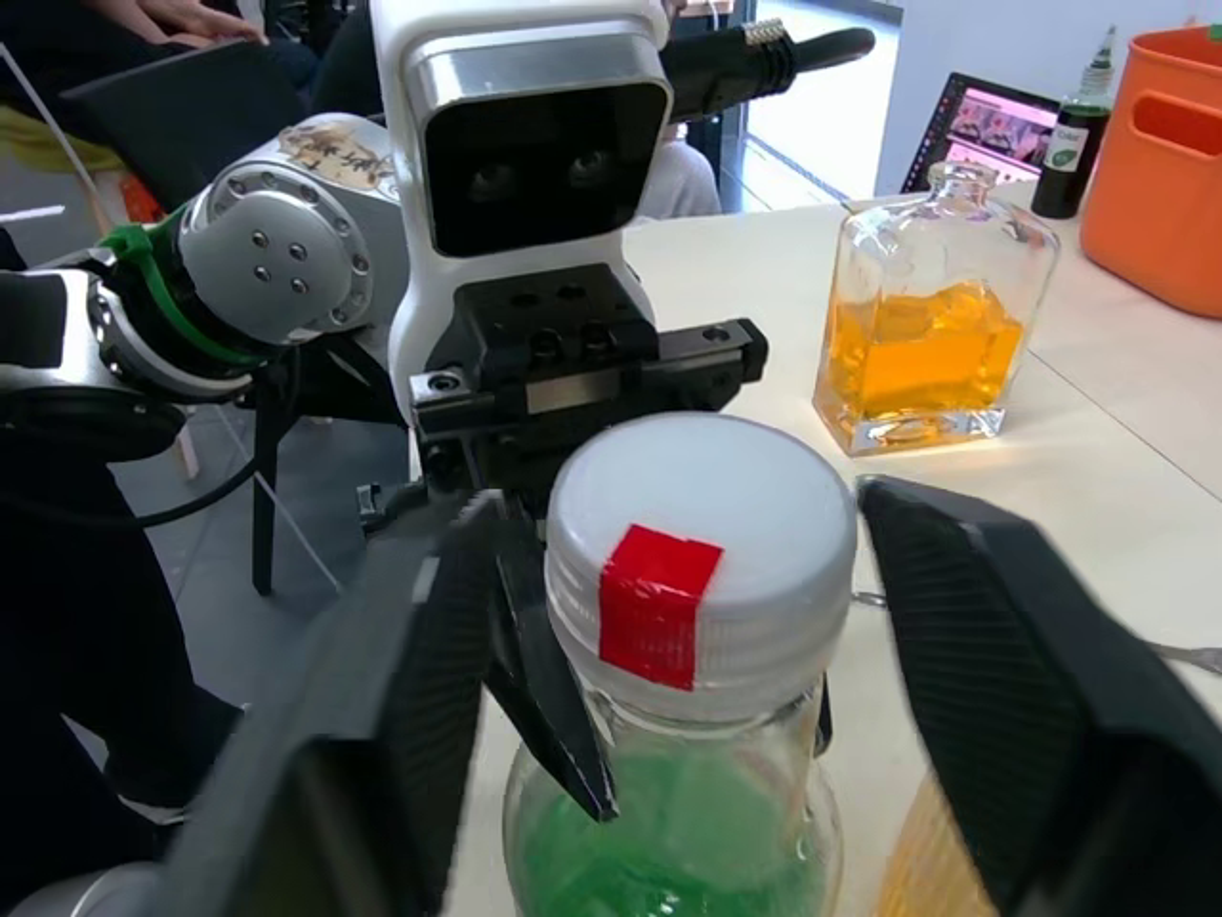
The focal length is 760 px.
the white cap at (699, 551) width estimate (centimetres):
3.3
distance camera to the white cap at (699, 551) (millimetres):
78
